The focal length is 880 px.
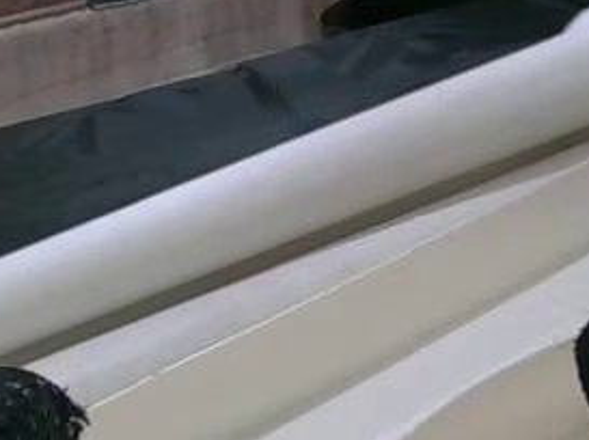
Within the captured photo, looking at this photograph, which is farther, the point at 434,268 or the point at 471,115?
the point at 471,115

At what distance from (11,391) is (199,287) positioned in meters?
0.226

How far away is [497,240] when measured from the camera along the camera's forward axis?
0.929 feet

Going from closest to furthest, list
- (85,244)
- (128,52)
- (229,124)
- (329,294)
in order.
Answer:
(329,294), (85,244), (229,124), (128,52)

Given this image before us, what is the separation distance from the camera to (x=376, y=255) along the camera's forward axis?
30.3cm

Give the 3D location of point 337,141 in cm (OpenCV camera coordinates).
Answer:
(1.6, -2.8, 32.1)

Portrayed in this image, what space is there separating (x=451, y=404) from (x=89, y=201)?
0.986ft

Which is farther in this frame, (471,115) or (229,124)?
(229,124)

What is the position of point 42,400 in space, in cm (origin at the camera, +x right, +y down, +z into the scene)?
(-2.7, 1.9, 9.1)

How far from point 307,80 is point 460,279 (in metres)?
0.325

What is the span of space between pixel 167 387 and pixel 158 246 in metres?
0.078

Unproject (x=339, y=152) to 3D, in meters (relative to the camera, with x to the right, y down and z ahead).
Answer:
(0.016, -0.024, 0.319)

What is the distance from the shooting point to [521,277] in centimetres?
28.7

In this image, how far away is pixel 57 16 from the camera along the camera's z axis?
1048 mm

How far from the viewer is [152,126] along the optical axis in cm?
56.4

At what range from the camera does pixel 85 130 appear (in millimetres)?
589

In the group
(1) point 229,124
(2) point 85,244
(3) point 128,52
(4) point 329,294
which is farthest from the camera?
(3) point 128,52

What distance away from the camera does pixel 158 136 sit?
1.761 ft

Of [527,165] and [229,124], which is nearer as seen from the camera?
[527,165]

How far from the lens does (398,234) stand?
316 millimetres

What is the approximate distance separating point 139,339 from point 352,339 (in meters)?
0.073

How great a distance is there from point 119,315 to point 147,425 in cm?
7.5

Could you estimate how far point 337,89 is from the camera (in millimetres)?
552
